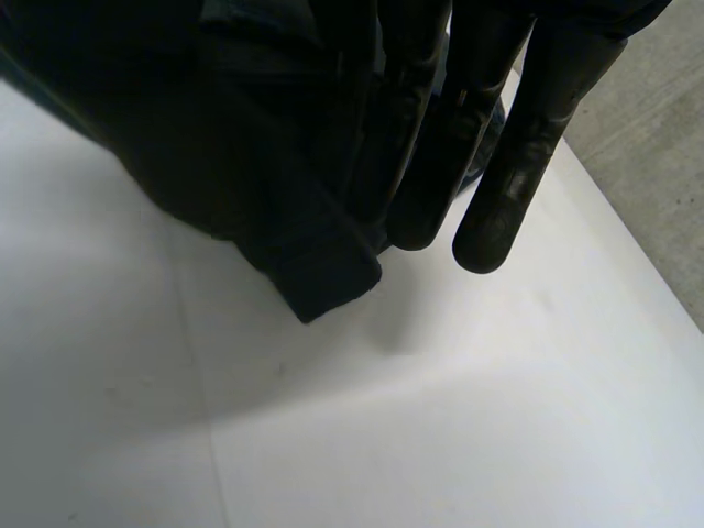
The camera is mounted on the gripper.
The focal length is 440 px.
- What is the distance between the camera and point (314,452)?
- About 23cm
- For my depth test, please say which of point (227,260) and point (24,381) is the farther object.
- Point (227,260)
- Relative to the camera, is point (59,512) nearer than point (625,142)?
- Yes
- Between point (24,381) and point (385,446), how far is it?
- About 18cm
